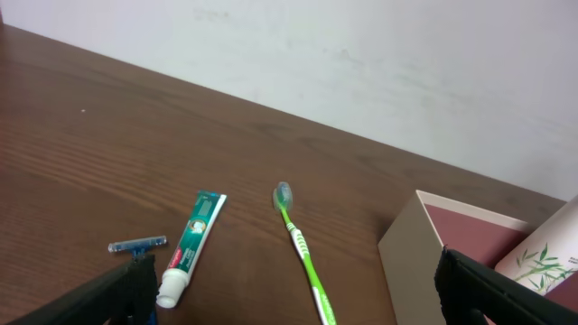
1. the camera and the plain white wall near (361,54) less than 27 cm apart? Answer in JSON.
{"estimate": false}
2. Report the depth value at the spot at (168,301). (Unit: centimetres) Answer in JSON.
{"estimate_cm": 22.1}
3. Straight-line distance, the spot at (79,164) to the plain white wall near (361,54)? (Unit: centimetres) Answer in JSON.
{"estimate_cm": 47.7}
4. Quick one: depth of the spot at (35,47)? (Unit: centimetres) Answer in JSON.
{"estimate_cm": 52.2}
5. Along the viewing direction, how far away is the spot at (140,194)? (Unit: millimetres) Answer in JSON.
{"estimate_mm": 318}
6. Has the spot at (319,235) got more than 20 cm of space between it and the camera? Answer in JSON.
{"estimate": true}
